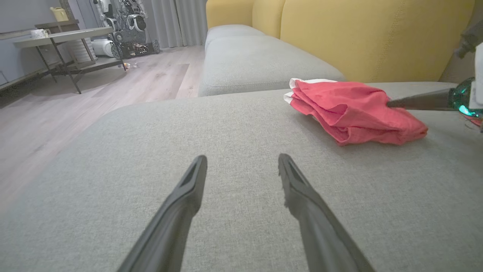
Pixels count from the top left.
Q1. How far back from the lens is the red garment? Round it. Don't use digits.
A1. twenty-three centimetres

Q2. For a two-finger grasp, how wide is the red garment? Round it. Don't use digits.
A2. seventeen centimetres

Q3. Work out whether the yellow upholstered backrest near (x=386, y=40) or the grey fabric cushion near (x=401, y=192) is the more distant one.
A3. the yellow upholstered backrest

